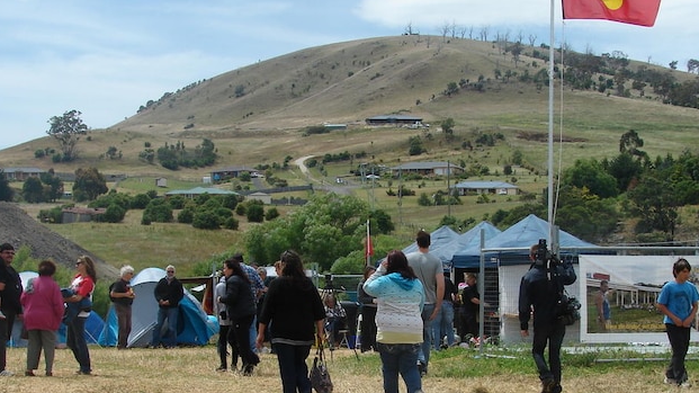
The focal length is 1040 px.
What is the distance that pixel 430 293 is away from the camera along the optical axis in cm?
1187

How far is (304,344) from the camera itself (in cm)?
972

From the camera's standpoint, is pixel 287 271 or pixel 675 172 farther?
pixel 675 172

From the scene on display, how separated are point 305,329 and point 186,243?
6351 cm

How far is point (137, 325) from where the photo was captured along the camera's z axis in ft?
73.8

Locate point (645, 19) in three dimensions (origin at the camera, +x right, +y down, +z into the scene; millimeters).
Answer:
(4606, -2751, 15957)

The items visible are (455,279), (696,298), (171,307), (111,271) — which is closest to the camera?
(696,298)

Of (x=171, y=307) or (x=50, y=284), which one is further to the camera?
(x=171, y=307)

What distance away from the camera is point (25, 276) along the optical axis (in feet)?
77.0

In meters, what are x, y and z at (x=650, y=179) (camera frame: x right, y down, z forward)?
(19.72, -1.11, 67.25)

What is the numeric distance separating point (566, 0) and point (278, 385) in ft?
25.5

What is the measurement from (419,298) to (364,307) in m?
8.82

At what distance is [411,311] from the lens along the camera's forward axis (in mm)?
9896

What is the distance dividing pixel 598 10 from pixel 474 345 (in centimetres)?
605

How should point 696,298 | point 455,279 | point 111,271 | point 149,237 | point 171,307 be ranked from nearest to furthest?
point 696,298
point 171,307
point 455,279
point 111,271
point 149,237

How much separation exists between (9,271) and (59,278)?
20594 mm

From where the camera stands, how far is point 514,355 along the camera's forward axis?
14832 mm

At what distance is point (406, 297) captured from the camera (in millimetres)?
9874

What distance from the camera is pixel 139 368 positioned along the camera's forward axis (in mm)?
14729

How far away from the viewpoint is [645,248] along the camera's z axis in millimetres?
13839

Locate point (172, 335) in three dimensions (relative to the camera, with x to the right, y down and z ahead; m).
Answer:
(-3.63, 2.85, 21.49)

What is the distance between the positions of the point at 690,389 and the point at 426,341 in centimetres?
328

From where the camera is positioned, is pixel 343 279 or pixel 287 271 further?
pixel 343 279
